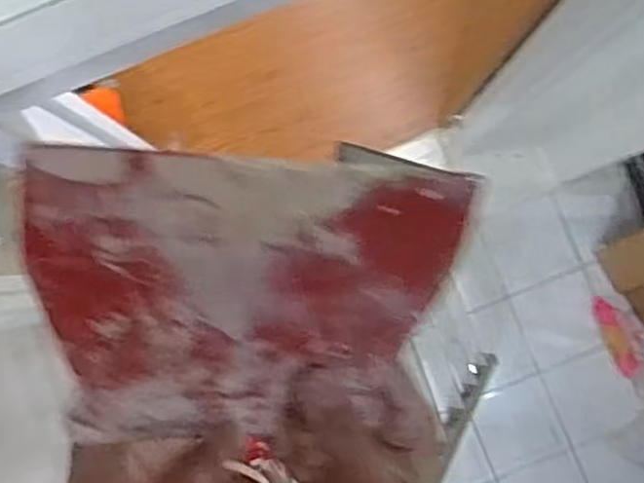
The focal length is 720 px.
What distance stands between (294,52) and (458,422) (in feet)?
4.89

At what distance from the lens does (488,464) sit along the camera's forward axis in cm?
253.0

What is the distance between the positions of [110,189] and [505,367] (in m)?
2.34

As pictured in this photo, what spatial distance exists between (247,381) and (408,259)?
8.4 centimetres

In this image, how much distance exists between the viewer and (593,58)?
1854mm

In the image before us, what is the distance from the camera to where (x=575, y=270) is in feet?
8.46

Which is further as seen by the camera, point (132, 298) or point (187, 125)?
point (187, 125)

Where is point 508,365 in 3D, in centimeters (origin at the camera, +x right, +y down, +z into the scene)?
(62.8, 42.0, 245.5)

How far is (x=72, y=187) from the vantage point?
0.24m

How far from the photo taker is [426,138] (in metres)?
2.62

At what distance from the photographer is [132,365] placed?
283mm

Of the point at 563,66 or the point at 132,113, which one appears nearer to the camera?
the point at 563,66

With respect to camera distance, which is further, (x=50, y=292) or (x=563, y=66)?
(x=563, y=66)

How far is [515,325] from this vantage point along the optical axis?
258.6 centimetres

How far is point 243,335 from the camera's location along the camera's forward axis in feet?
0.96

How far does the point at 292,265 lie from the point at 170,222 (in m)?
0.05

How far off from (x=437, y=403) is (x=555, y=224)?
1049 mm

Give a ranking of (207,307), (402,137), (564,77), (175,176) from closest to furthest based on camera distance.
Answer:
1. (175,176)
2. (207,307)
3. (564,77)
4. (402,137)

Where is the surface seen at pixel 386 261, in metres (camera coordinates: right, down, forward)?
(0.026, 0.008, 0.295)

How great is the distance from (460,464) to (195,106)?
156.2cm

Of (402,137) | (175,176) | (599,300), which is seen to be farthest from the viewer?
(402,137)

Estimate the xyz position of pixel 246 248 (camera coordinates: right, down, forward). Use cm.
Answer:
(-2.9, 0.3, 27.4)

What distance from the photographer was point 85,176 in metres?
0.24
